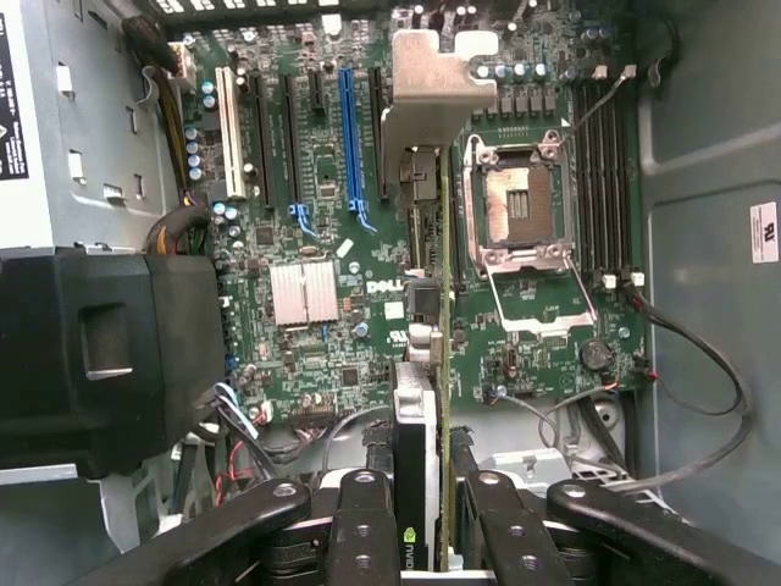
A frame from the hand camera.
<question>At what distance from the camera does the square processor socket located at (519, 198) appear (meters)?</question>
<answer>0.346</answer>
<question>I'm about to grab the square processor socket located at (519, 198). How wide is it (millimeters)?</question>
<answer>48</answer>
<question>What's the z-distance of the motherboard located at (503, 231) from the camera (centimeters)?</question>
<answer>34.6</answer>
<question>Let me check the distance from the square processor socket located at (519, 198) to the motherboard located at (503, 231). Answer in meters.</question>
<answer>0.026</answer>
